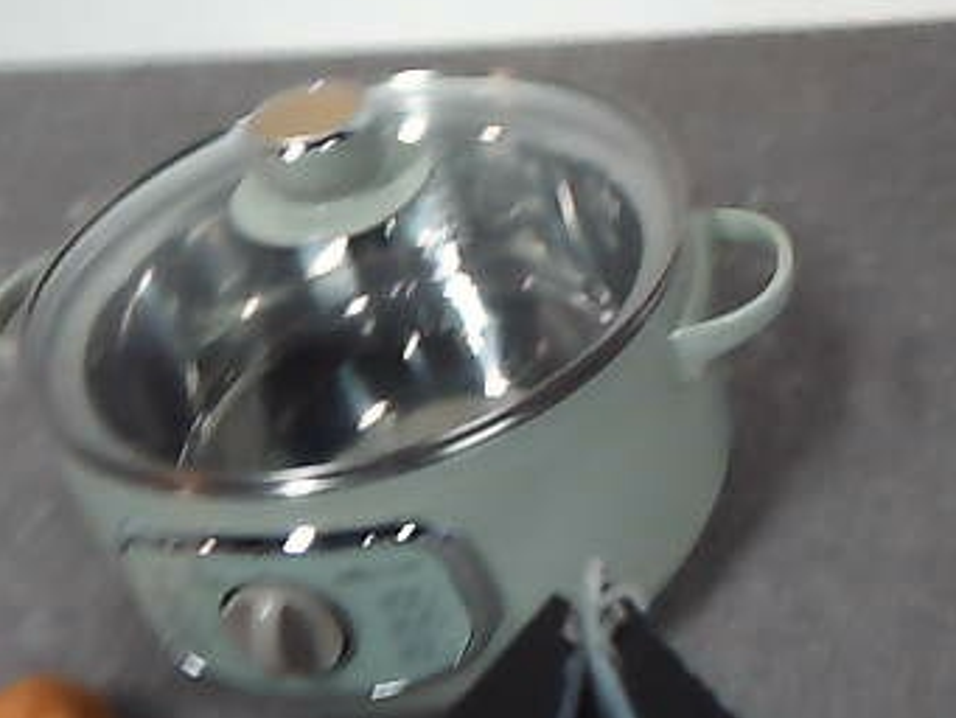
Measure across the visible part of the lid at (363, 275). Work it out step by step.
Actual size ≈ 22.7 cm
Opposite edges: (58, 428), (647, 133)
Apparent size = √((647 - 58)² + (428 - 133)²) = 659 px
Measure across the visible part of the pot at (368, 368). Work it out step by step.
Actual size ≈ 22.0 cm
Opposite edges: (116, 556), (688, 207)
Apparent size = √((688 - 116)² + (556 - 207)²) = 670 px
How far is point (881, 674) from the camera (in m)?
0.440
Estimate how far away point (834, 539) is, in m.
0.487
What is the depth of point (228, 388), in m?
0.529
